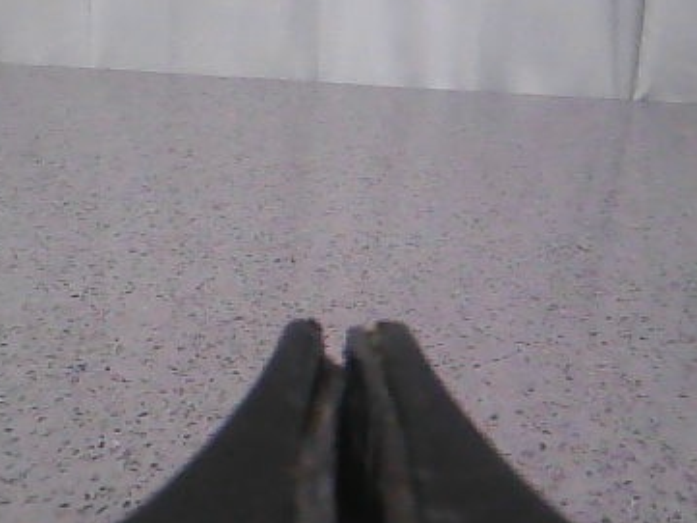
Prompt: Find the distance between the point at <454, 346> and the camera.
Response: That's 35.7 centimeters.

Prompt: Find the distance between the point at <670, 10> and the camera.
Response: That's 72.9 centimeters.

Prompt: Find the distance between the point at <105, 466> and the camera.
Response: That's 28.1 centimeters.

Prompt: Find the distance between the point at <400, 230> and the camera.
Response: That's 46.2 centimeters.

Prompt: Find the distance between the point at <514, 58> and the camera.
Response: That's 75.3 centimeters.

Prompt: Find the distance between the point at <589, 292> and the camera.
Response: That's 40.8 centimeters.

